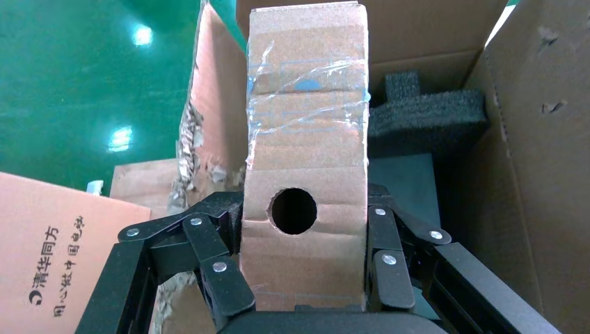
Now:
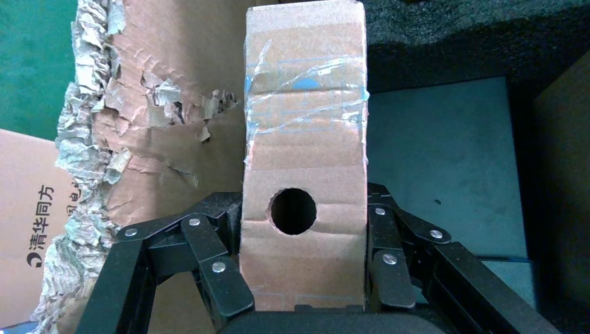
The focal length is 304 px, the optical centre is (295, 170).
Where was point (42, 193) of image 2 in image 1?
[48, 234]
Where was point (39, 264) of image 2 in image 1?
[39, 302]
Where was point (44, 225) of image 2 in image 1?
[47, 264]
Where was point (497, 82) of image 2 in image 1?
[426, 157]
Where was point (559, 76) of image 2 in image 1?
[465, 155]
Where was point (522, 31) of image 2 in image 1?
[431, 132]
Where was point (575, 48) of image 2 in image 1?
[466, 141]
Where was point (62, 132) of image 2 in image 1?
[168, 206]
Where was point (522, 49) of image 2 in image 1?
[435, 140]
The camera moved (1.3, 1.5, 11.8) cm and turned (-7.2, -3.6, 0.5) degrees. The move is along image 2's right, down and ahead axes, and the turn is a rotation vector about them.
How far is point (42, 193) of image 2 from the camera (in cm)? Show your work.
Match in image 1: (48, 234)
Lens distortion: small
Without the rotation = (48, 234) rotated by (7.2, 3.6, -0.5) degrees = (83, 195)
Shift in x = 83 - 42 = 41 px
Pixels from centre = 83 - 295 = -212 px
Depth = (focal length * move right - pixels from centre * move ahead) / shift = (304 * 1.3 - (-212) * 11.8) / 41 = (395.2 - (-2501.6)) / 41 = 2896.8 / 41 = 70.7 cm
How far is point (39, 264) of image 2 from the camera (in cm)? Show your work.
Match in image 1: (39, 302)
Lens distortion: small
Without the rotation = (39, 302) rotated by (7.2, 3.6, -0.5) degrees = (81, 256)
Shift in x = 81 - 39 = 42 px
Pixels from centre = 81 - 295 = -214 px
Depth = (focal length * move right - pixels from centre * move ahead) / shift = (304 * 1.3 - (-214) * 11.8) / 42 = (395.2 - (-2525.2)) / 42 = 2920.4 / 42 = 69.5 cm
